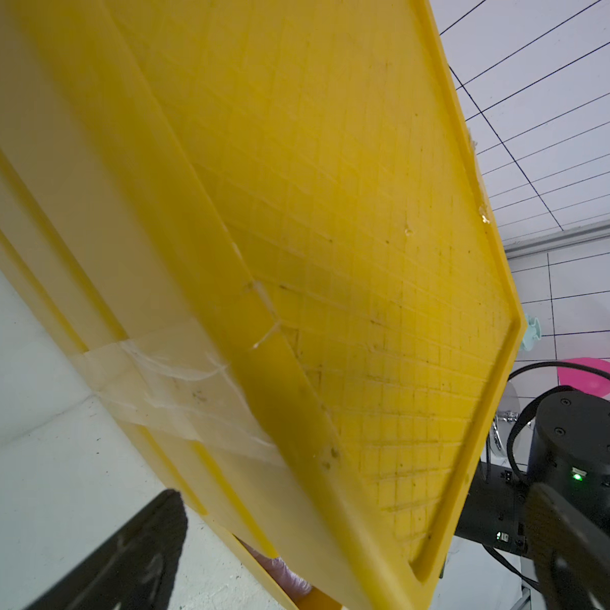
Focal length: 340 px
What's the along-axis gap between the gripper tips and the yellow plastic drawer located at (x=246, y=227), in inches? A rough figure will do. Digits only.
1
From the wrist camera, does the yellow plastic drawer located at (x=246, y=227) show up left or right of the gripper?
left
